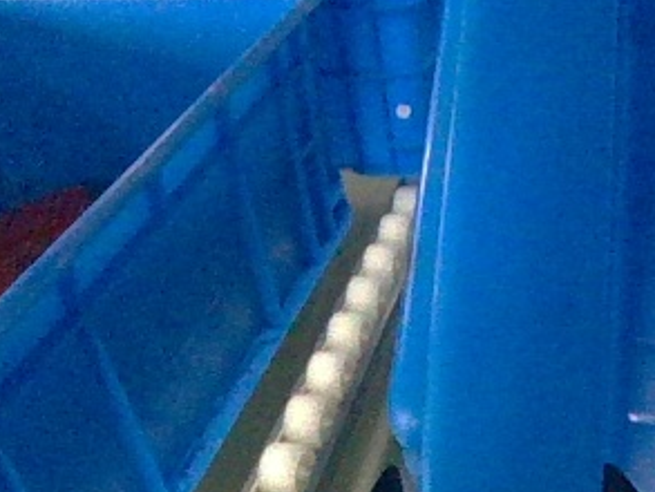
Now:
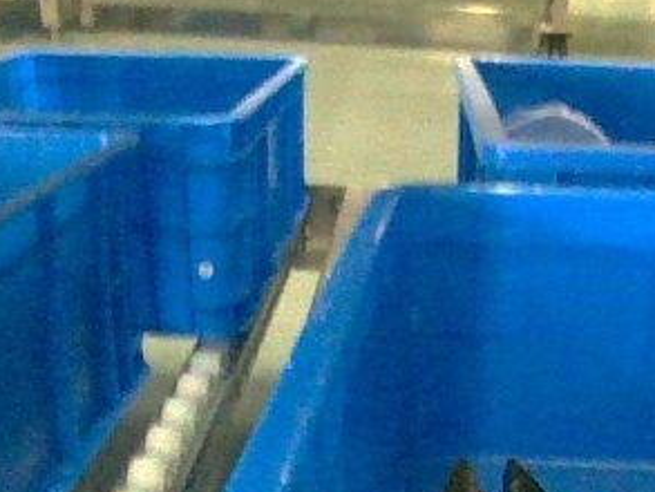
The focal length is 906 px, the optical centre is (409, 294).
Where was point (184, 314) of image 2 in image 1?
[385, 155]
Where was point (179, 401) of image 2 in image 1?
[379, 249]
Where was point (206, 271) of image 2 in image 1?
[404, 112]
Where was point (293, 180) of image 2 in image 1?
out of view
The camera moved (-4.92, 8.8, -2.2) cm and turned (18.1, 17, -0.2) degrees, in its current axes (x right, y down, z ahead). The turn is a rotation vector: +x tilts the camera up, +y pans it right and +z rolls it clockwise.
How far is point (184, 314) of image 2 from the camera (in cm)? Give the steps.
Same point in image 1: (385, 155)
Lens distortion: small
Corrected for the turn = (385, 155) rotated by (-18.1, -17, 0.2) degrees = (103, 446)
Shift in y = 446 - 314 = 132 px
Pixels from centre = 446 - 294 = 152 px
Depth = (focal length * move down - pixels from centre * move ahead) / shift = (906 * 8.8 - 152 * (-2.2)) / 132 = (7972.8 - (-334.4)) / 132 = 8307.2 / 132 = 62.9 cm
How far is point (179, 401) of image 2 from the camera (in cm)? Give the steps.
Same point in image 1: (379, 249)
Lens distortion: small
Corrected for the turn = (379, 249) rotated by (-18.1, -17, 0.2) degrees = (90, 549)
Shift in y = 549 - 401 = 148 px
Pixels from centre = 549 - 294 = 255 px
Depth = (focal length * move down - pixels from centre * move ahead) / shift = (906 * 8.8 - 255 * (-2.2)) / 148 = (7972.8 - (-561)) / 148 = 8533.8 / 148 = 57.7 cm
